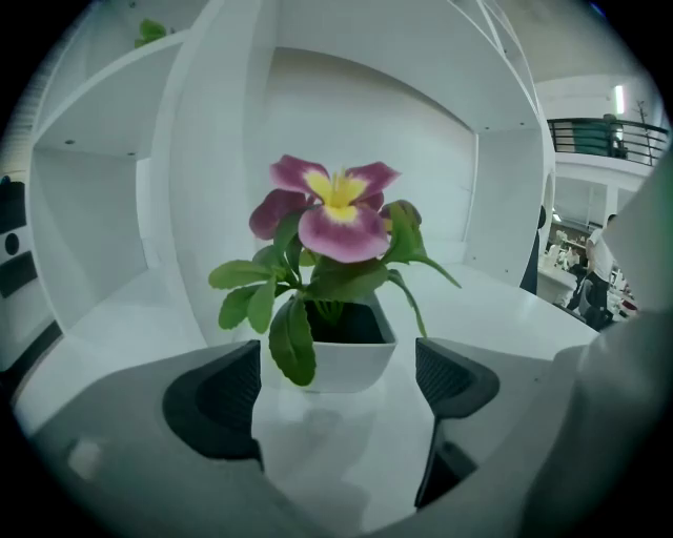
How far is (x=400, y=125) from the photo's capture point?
32.6 cm

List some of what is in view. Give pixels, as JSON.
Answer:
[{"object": "small white pot", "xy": [342, 357]}]

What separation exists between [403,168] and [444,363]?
465 mm

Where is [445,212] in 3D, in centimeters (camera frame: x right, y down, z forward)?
(35.9, -18.2, 45.9)

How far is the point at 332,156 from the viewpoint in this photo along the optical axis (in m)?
0.321

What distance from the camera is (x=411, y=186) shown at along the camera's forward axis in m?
0.400

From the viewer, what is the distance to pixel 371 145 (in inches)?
13.08

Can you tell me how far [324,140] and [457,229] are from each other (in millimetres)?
530

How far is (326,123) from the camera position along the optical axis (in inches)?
11.35

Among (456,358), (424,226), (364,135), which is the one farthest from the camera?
(424,226)

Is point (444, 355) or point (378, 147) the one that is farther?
point (378, 147)

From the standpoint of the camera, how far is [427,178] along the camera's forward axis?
403 millimetres

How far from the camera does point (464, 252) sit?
514 mm

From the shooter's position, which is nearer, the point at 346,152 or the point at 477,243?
the point at 346,152

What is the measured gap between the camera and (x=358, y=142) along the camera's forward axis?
1.057 ft

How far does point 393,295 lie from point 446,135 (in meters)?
0.540

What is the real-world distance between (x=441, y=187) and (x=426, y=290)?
13.68 inches

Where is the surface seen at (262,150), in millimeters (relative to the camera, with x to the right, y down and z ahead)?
(-163, -250, 276)
